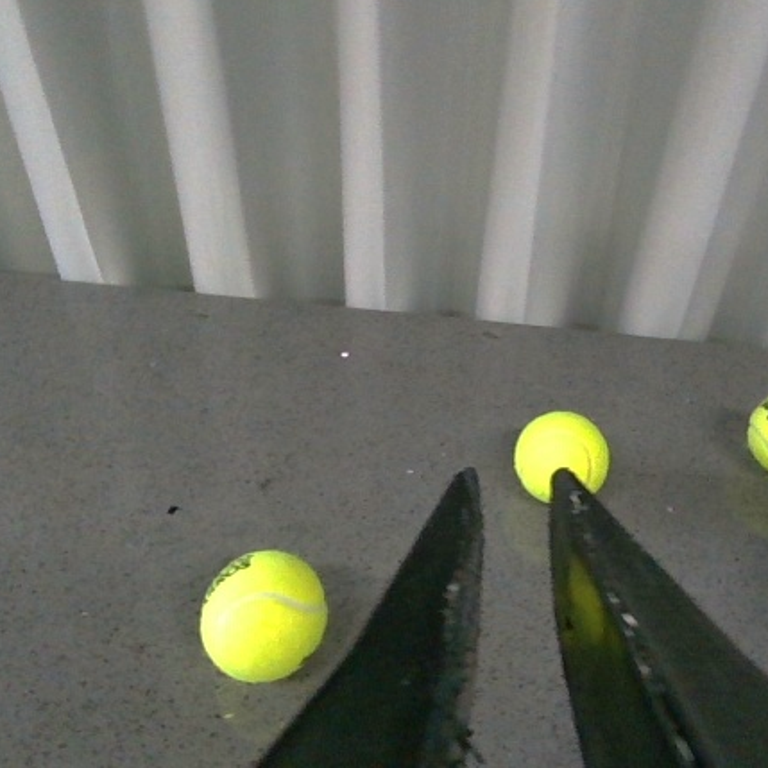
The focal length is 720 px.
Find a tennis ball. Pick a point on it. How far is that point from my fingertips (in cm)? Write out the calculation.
Where the fingertips would meet: at (502, 499), depth ≈ 10.2 cm
Tennis ball: at (264, 607), depth ≈ 36.9 cm
Ahead = object depth - fingertip depth = 36.9 - 10.2 = 26.7 cm
Right of the fingertips ≈ -10.0 cm
Down from the fingertips ≈ 11.3 cm
Distance = √(ahead² + right² + down²) = √(26.7² + (-10.0)² + 11.3²) = 30.7 cm
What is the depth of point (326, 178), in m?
0.68
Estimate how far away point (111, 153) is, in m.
0.69
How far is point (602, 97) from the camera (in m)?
0.61
